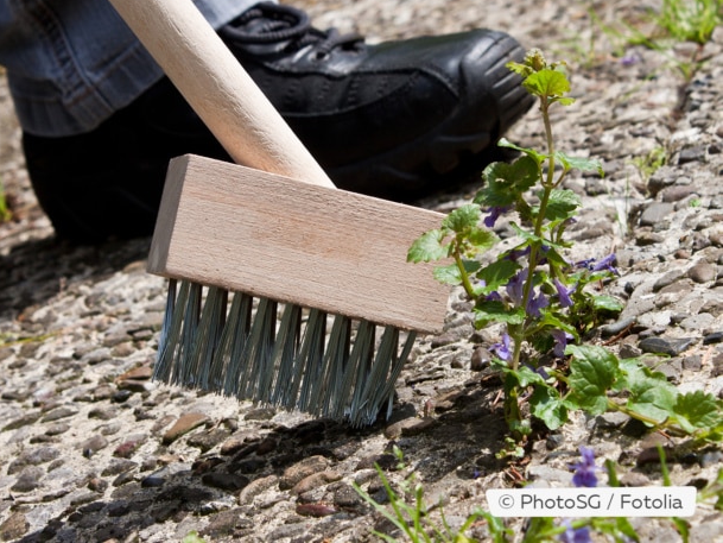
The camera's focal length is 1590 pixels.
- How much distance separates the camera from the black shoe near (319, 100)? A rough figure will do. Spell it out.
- One hundred one centimetres.
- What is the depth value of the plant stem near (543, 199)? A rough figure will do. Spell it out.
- Seventy-four centimetres.
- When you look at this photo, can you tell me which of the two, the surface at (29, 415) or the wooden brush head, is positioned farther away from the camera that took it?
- The surface at (29, 415).
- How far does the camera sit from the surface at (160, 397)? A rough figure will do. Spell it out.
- Eighty-nine centimetres.
